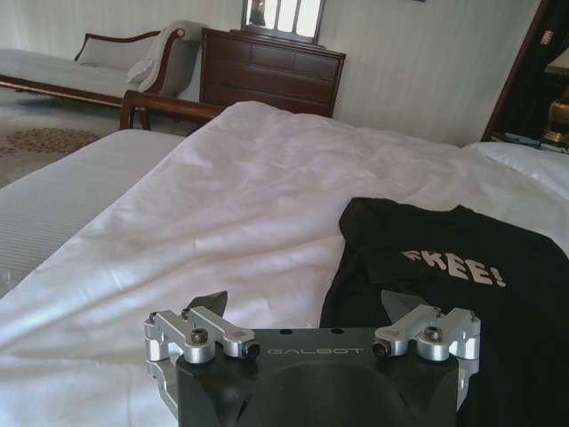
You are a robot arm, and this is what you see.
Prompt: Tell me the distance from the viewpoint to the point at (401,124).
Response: 11.3 feet

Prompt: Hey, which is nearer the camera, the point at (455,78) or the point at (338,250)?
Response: the point at (338,250)

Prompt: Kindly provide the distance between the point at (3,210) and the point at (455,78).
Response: 11.6 feet

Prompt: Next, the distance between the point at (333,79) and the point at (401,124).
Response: 3.2 feet

